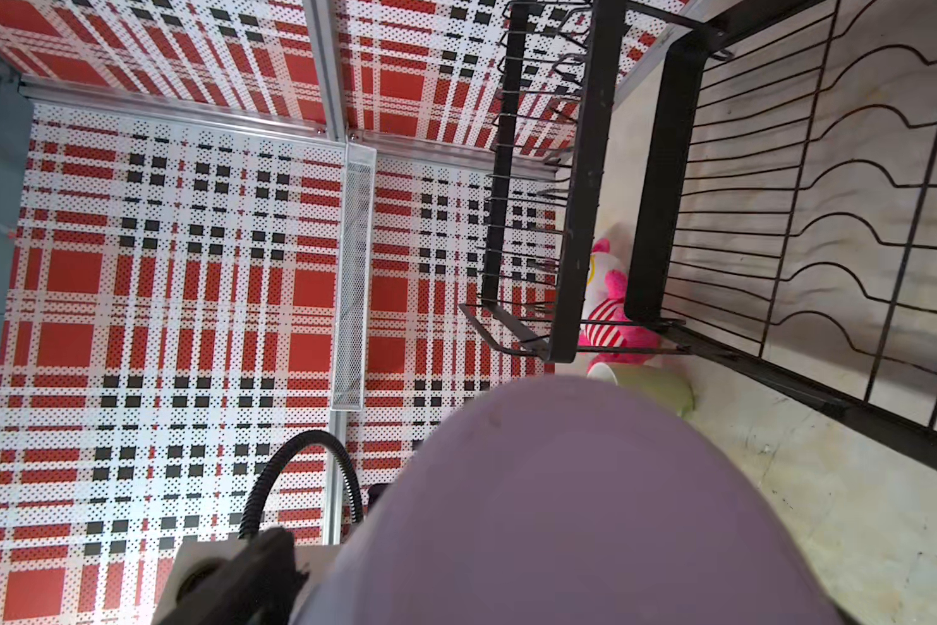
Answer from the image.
Q: Along the gripper's own up/down axis, how far is the dish rack near (862,186) from the gripper's pointing line?
A. 1.2 inches up B. 1.2 inches down
A: A
Q: how far forward must the claw go to be level with the dish rack near (862,186)
A. 20.0 inches B. 10.1 inches
A: B
Q: Lateral offset, tool tip to the dish rack near (862,186)?
A. 10.3 inches right B. 10.3 inches left
A: A
